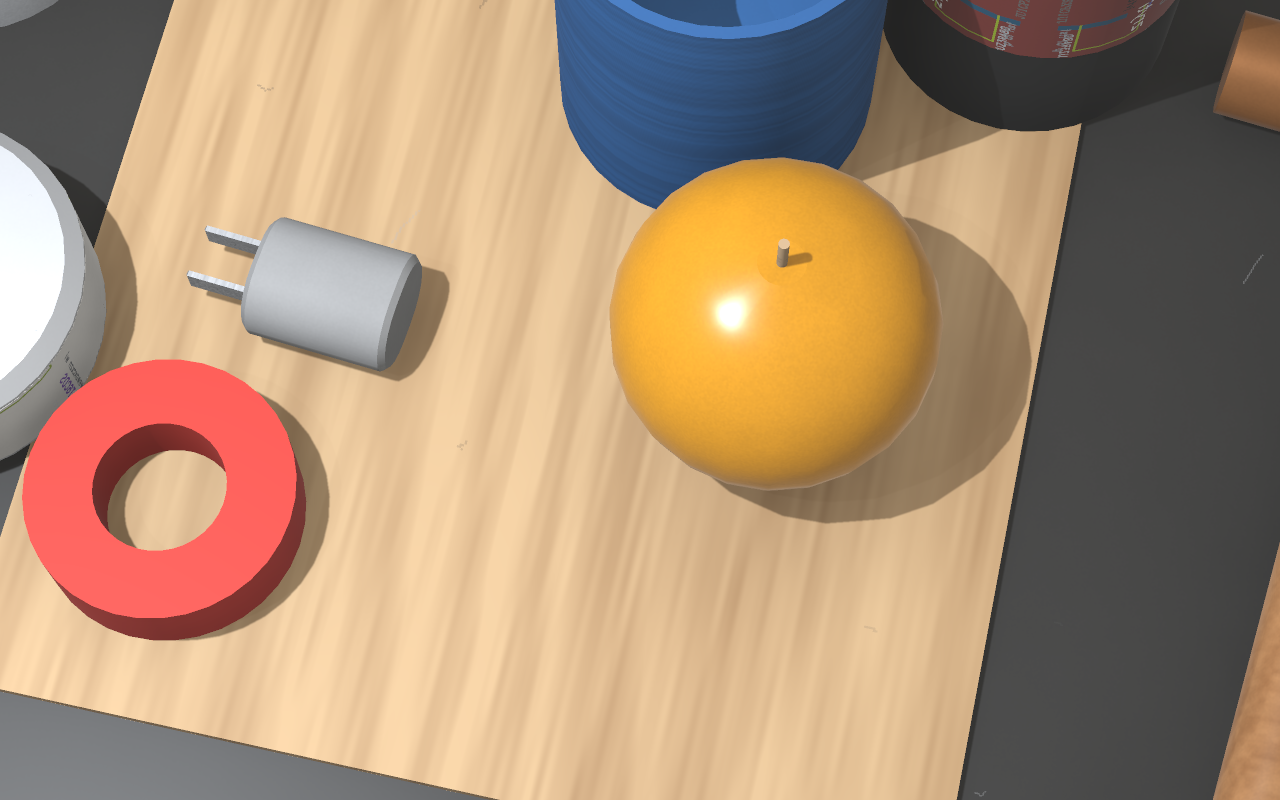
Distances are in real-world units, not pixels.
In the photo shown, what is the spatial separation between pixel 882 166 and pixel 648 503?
0.357 ft

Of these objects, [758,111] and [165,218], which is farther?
[165,218]

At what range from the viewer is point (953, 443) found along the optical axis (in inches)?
25.94

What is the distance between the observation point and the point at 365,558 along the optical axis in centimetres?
64.9

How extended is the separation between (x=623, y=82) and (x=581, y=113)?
4.2 cm

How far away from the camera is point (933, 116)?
0.691 m

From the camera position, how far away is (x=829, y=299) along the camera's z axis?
1.955ft

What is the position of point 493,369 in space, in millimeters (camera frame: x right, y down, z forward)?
(-36, -8, 666)

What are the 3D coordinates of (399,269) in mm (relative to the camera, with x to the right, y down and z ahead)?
(-58, -32, 649)

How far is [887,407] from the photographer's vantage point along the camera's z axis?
607mm

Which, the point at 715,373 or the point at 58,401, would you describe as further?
the point at 58,401

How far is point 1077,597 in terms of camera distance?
0.647m

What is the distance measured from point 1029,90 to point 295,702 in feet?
0.771

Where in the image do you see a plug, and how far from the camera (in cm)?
(323, 291), 64.7 cm

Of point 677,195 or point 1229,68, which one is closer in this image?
point 677,195

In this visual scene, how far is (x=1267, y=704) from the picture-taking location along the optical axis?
61.4 cm

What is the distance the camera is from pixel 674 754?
631 mm

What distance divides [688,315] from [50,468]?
16.0 cm
